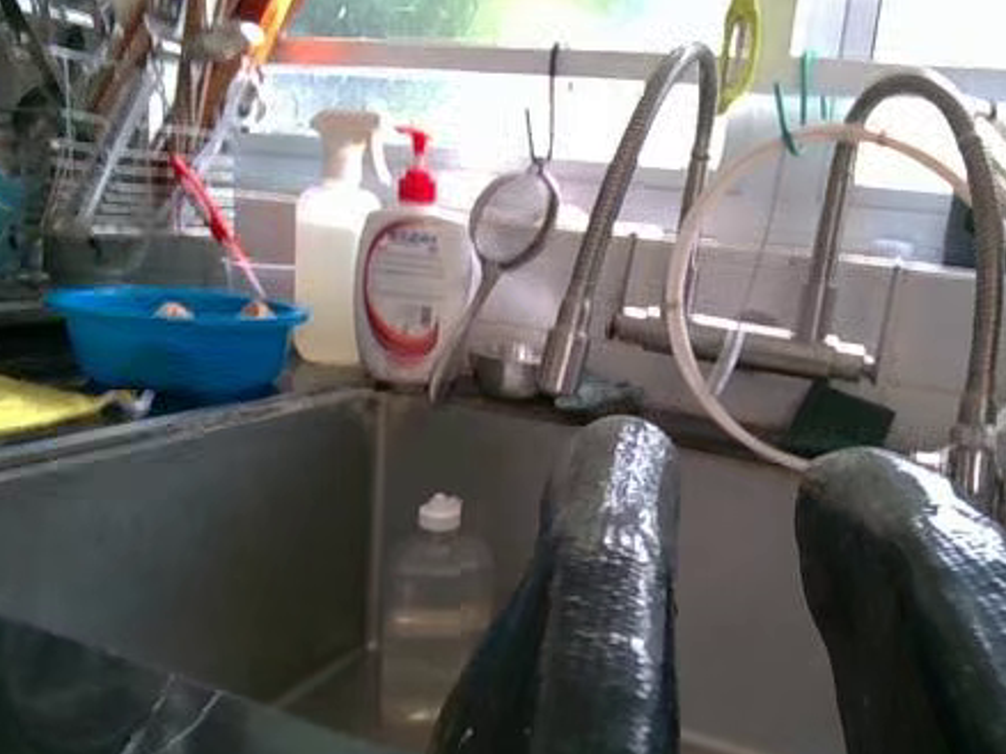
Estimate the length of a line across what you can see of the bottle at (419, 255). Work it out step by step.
Real size ≈ 15.8 cm
Edge pixels: (408, 382), (427, 168)
Apparent size = √((427 - 408)² + (382 - 168)²) = 215 px
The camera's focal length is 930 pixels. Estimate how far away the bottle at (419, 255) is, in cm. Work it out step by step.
Distance from the camera = focal length × real size / apparent size = 930 × 15.8 / 215 = 68.3 cm
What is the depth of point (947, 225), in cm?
64.6
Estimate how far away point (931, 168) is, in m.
0.541
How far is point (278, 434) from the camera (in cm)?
60.1
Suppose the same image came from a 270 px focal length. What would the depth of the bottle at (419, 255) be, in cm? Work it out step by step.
Distance from the camera = focal length × real size / apparent size = 270 × 15.8 / 215 = 19.8 cm
